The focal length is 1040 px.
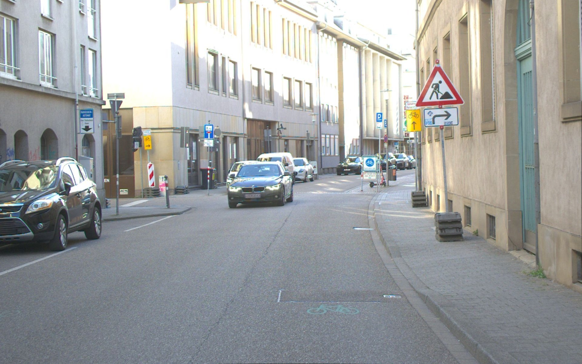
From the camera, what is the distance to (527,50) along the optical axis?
14656 mm

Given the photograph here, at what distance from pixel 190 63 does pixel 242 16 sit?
12087 millimetres

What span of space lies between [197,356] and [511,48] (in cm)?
881

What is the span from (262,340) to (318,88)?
232 feet

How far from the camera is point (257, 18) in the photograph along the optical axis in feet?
207

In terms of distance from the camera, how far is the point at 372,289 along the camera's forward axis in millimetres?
12443

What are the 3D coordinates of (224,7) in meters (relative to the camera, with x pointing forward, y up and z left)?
(55.75, 9.08, 3.48)

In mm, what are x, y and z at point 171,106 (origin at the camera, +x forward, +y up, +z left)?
(47104, 3238, 5337)

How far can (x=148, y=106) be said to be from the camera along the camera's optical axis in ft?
155

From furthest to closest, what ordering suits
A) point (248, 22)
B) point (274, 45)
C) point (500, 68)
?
point (274, 45) > point (248, 22) > point (500, 68)

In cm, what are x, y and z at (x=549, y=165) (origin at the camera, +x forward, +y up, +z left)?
(1202, 14, -301)

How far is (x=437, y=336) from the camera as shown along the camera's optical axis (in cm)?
899

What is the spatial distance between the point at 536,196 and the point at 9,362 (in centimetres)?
872

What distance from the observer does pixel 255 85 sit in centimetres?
6229

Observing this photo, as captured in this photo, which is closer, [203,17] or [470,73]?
[470,73]

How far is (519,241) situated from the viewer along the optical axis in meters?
15.0

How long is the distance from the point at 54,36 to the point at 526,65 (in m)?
17.7

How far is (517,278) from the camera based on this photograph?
12284 millimetres

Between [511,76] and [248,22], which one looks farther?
[248,22]

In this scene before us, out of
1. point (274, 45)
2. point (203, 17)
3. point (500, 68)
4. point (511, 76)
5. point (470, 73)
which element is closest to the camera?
point (511, 76)

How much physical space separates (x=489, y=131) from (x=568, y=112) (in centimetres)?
647

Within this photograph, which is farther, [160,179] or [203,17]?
[203,17]

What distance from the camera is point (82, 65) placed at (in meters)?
31.9
